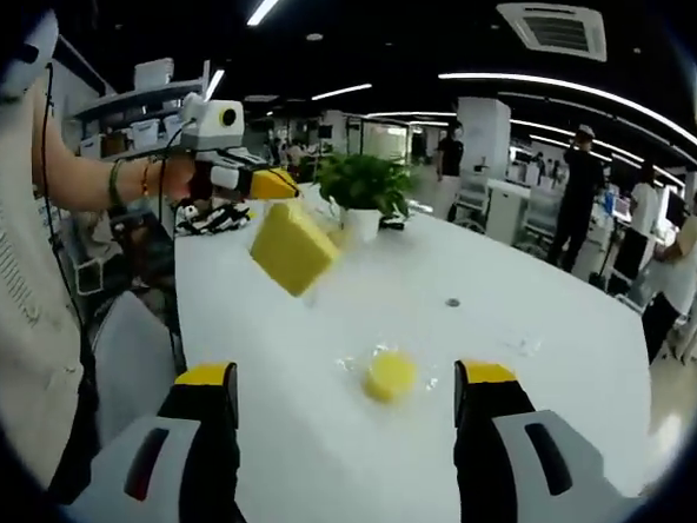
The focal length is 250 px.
How far is point <336, 421> from me, looking through this camera (cm)?
31.9cm

Estimate depth: point <499, 362>. (in cm)
40.5cm

Estimate depth: point <399, 371>. (in cm)
36.4cm

